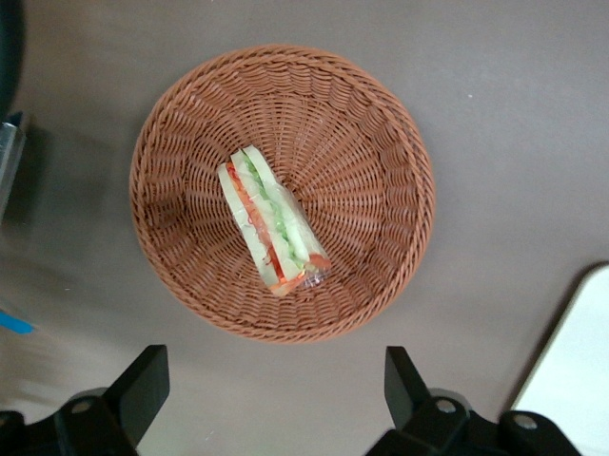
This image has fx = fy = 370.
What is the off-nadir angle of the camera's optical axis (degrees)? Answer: 18
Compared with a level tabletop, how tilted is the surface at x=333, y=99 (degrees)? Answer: 61
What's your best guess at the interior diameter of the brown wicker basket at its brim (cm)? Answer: 27.3
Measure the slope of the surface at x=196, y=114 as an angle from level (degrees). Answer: 61
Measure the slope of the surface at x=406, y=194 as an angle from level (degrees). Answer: 62
